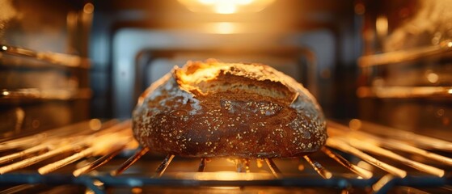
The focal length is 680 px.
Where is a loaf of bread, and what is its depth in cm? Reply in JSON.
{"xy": [228, 113], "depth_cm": 78.1}
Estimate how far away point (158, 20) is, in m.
1.119
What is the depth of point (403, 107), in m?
1.021
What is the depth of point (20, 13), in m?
0.882
